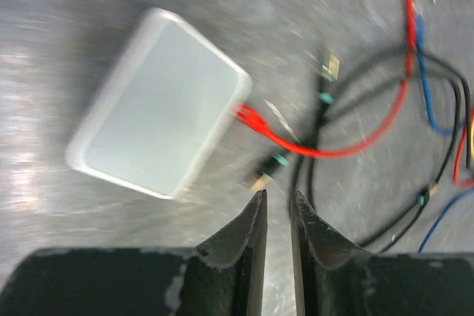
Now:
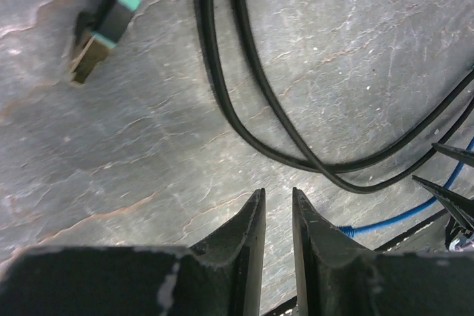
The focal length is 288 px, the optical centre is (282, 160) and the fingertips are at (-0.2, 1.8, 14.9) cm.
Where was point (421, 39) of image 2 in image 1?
[390, 183]
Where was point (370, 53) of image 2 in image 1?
[363, 188]
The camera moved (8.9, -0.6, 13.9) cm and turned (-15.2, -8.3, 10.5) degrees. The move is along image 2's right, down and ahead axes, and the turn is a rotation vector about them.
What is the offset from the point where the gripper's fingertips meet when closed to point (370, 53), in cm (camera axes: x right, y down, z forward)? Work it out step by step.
In image 1: (363, 188)
Lens distortion: small
With the camera's turn undone = (363, 188) rotated by (15.2, 8.3, -10.5) degrees = (409, 90)
Parallax in x = 409 - 370 = 39 px
Pixels from centre = 409 - 282 = 127 px
Depth = (focal length * move right - pixels from centre * move ahead) / parallax = (288 * 8.9 - 127 * 13.9) / 39 = (2563.2 - 1765.3) / 39 = 797.9 / 39 = 20.5 cm
Right of the camera = (x - centre x) * depth / focal length = (370 - 282) * 20.5 / 288 = 6.3 cm
Down from the camera = (y - centre y) * depth / focal length = (53 - 160) * 20.5 / 288 = -7.6 cm
From the fingertips = (right, down, depth) - fingertips = (6.3, -7.6, 20.5) - (-0.2, 1.8, 14.9) = (6.5, -9.4, 5.6) cm
Between the fingers? no
